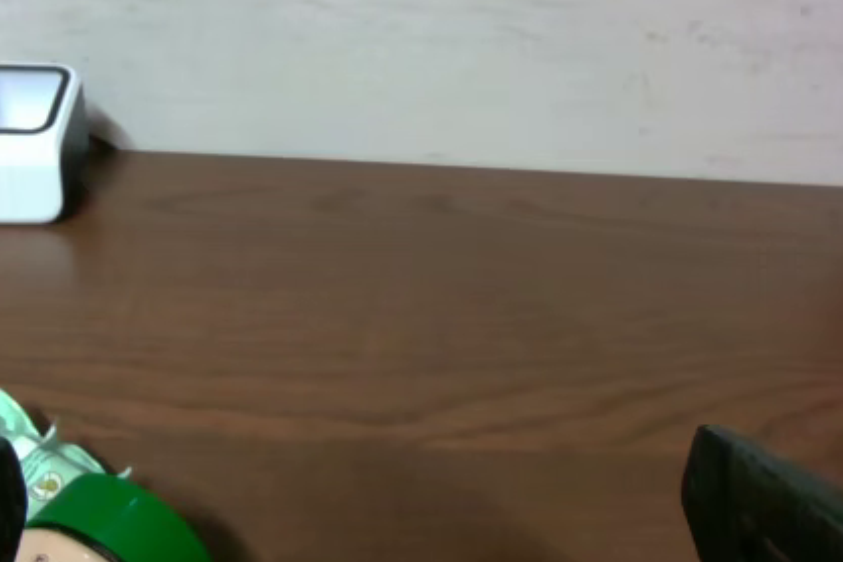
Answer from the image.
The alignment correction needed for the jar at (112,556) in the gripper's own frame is 2.7 in left and 3.7 in down.
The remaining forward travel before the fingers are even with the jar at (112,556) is 2.7 in.
